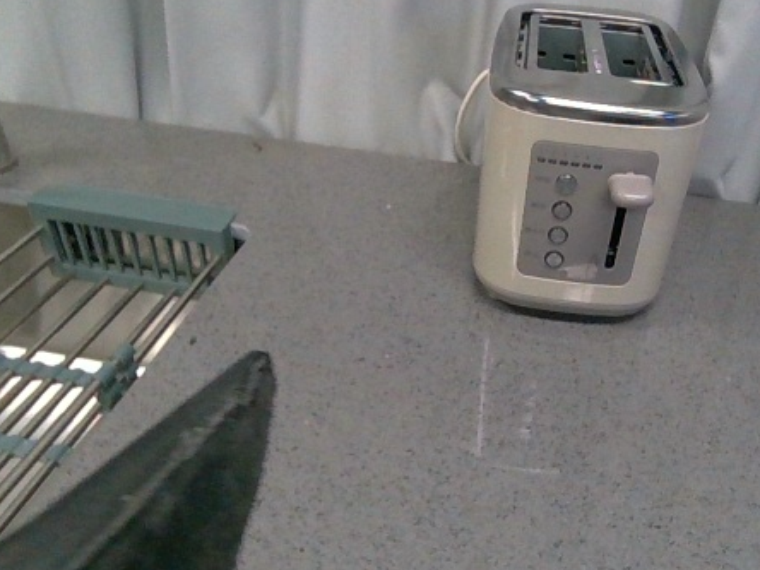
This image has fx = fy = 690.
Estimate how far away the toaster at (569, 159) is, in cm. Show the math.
Actual span ~ 14.1 cm
Opposite edges: (483, 151), (689, 171)
Span in pixels = sqrt((689 - 483)**2 + (171 - 151)**2) = 207 px
Distance = focal length * actual span / span in pixels = 690 * 14.1 / 207 = 47.0 cm
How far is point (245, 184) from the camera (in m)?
0.699
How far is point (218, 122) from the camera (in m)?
0.782
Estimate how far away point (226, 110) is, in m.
0.772
